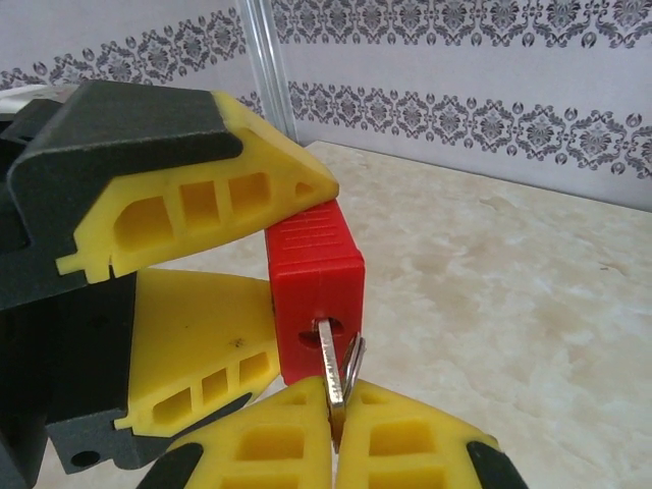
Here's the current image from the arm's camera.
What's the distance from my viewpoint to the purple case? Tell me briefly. There isn't a purple case in this view.
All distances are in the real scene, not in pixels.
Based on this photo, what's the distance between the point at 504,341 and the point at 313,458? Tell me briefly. Roughly 13.0 inches.
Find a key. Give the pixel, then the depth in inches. 328,362, 3.4 inches
